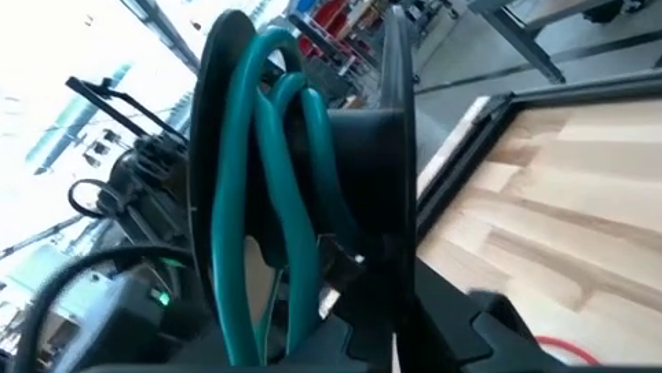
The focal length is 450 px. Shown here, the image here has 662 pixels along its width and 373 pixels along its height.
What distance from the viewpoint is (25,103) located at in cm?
418.8

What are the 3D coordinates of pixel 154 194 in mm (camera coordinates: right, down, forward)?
(-143, 7, 371)

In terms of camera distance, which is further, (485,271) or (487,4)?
(487,4)

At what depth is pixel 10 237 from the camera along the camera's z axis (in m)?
4.526

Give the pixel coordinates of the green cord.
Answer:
[284,185]

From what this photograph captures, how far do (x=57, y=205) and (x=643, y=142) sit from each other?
5.401 metres

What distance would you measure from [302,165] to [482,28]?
4.653 m

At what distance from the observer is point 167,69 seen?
469.9cm

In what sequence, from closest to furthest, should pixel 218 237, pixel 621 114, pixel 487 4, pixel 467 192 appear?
pixel 218 237 < pixel 621 114 < pixel 467 192 < pixel 487 4

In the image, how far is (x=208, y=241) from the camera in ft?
0.299

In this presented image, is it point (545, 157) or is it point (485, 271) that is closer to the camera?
point (485, 271)

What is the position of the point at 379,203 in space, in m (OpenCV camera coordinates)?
(0.011, 0.004, 0.101)

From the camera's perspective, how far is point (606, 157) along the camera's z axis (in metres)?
0.443

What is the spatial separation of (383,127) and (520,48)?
219.6 cm

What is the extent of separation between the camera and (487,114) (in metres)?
0.711

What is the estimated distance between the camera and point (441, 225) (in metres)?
0.652

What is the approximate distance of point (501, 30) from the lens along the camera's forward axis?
2.013m

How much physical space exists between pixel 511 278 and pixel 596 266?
9.6cm
